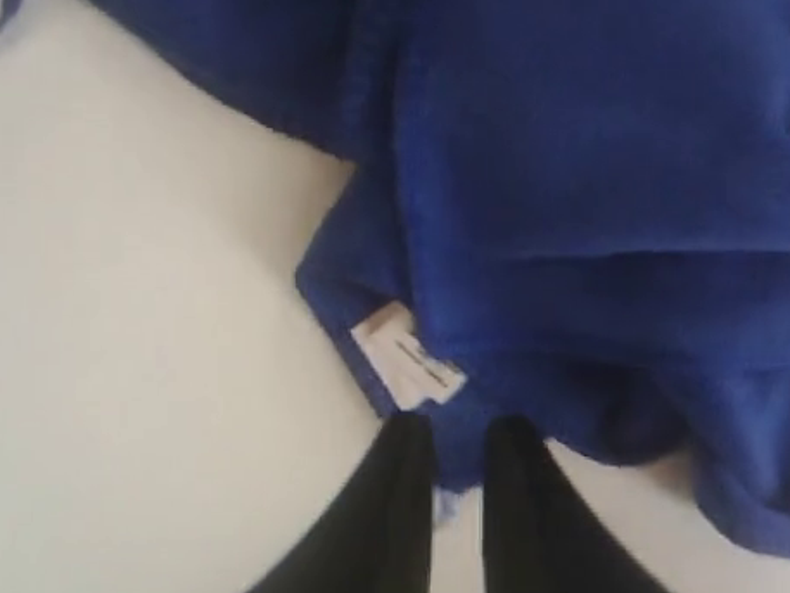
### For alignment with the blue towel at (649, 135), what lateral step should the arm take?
3.7 centimetres to the right

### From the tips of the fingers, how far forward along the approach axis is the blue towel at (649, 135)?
5.7 centimetres

